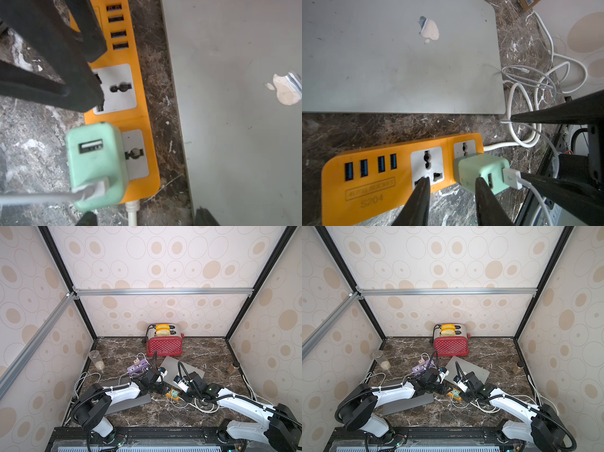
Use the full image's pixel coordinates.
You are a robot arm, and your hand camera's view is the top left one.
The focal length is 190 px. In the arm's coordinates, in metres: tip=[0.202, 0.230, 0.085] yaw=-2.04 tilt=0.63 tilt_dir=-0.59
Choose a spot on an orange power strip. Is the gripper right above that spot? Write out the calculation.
Orange power strip: at (140, 187)
Spot straight below the gripper: (141, 197)
Error right in the picture ≈ -0.001 m
Error up in the picture ≈ 0.006 m
Picture right, in the arm's axes = (cos(yaw), sin(yaw)) = (cos(-2.04), sin(-2.04)) = (-0.452, -0.892)
Picture up, in the arm's axes = (-sin(yaw), cos(yaw)) = (0.892, -0.452)
Move = error right × picture right + error up × picture up = -0.001 × (-0.452, -0.892) + 0.006 × (0.892, -0.452) = (0.006, -0.002) m
Target = tip + move = (0.202, 0.230) + (0.006, -0.002) = (0.208, 0.228) m
Length of the move = √(0.006² + (-0.002)²) = 0.006 m
Lined up (within 0.02 m)? 0.006 < 0.02, so yes
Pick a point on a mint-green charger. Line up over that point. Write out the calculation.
Mint-green charger: at (96, 161)
Spot straight below the gripper: (141, 197)
Error right in the picture ≈ -0.027 m
Error up in the picture ≈ 0.028 m
Picture right, in the arm's axes = (cos(yaw), sin(yaw)) = (cos(-2.04), sin(-2.04)) = (-0.452, -0.892)
Picture up, in the arm's axes = (-sin(yaw), cos(yaw)) = (0.892, -0.452)
Move = error right × picture right + error up × picture up = -0.027 × (-0.452, -0.892) + 0.028 × (0.892, -0.452) = (0.037, 0.011) m
Target = tip + move = (0.202, 0.230) + (0.037, 0.011) = (0.239, 0.241) m
Length of the move = √(0.037² + 0.011²) = 0.039 m
Lined up already (within 0.02 m)? 0.039 ≥ 0.02, so no
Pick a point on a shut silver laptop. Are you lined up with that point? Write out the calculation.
Shut silver laptop: at (284, 150)
Spot straight below the gripper: (141, 197)
Error right in the picture ≈ 0.129 m
Error up in the picture ≈ 0.033 m
Picture right, in the arm's axes = (cos(yaw), sin(yaw)) = (cos(-2.04), sin(-2.04)) = (-0.452, -0.892)
Picture up, in the arm's axes = (-sin(yaw), cos(yaw)) = (0.892, -0.452)
Move = error right × picture right + error up × picture up = 0.129 × (-0.452, -0.892) + 0.033 × (0.892, -0.452) = (-0.029, -0.130) m
Target = tip + move = (0.202, 0.230) + (-0.029, -0.130) = (0.173, 0.100) m
Length of the move = √((-0.029)² + (-0.130)²) = 0.133 m
Lined up (within 0.02 m)? 0.133 ≥ 0.02, so no
